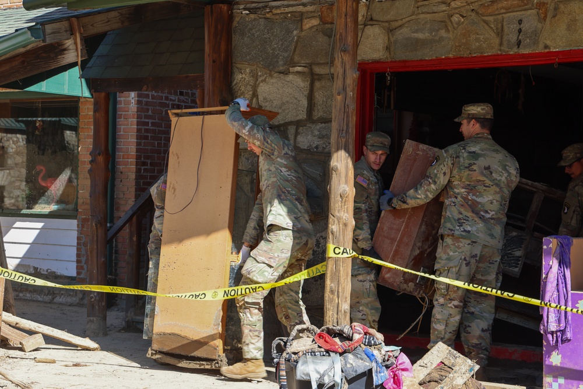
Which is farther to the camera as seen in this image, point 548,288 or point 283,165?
point 283,165

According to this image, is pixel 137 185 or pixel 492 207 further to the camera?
pixel 137 185

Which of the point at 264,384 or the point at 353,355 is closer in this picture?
the point at 353,355

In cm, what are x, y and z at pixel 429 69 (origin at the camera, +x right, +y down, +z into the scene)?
(125, -113, 1291)

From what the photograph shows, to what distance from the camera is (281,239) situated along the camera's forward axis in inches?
461

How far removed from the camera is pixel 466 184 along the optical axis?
38.6 feet

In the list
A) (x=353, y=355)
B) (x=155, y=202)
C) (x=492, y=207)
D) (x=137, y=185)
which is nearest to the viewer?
(x=353, y=355)

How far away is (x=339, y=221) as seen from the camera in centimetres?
1065

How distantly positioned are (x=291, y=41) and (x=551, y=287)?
4.76 m

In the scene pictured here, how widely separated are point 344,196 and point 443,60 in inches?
101

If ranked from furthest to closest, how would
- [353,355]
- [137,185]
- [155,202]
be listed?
[137,185]
[155,202]
[353,355]

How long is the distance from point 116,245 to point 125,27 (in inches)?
164

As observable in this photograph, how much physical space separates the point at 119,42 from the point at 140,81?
42.7 inches

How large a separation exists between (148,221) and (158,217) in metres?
4.16

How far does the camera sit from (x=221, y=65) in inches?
557

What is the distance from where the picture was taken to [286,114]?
13.9 meters

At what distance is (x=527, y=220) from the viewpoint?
549 inches

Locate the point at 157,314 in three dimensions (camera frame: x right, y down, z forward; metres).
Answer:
(-1.21, 1.09, 12.91)

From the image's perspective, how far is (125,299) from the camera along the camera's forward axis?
758 inches

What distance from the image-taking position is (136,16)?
1454 cm

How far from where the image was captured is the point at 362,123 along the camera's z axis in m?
13.5

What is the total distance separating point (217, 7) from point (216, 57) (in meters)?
0.49

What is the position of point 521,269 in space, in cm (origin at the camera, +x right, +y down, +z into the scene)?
(226, 73, 1405)
